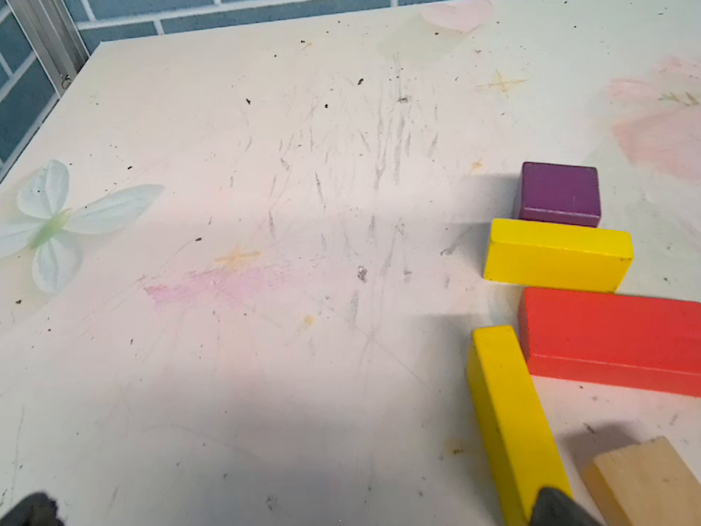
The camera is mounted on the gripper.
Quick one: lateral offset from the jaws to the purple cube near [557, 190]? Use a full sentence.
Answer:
The left/right displacement of the purple cube near [557, 190] relative to the tool tip is 11.5 centimetres right.
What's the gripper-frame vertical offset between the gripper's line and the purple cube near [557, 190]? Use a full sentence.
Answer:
Viewed through the wrist-mounted camera, the purple cube near [557, 190] is displaced vertically from the gripper's boresight by 0.6 centimetres up.
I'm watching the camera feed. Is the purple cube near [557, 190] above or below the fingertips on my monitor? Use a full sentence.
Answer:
In the photo, the purple cube near [557, 190] is above the fingertips.
